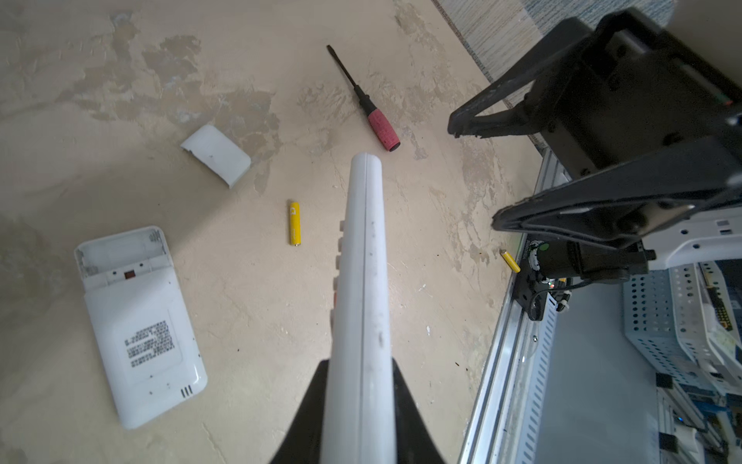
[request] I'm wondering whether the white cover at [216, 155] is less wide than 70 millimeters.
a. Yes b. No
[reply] a
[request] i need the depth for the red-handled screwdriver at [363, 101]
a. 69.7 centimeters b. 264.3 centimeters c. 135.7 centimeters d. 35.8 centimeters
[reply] d
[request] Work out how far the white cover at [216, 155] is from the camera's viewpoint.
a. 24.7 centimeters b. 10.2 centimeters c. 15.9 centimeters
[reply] a
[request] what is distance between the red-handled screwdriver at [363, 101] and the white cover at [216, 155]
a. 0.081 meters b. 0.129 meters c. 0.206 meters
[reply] c
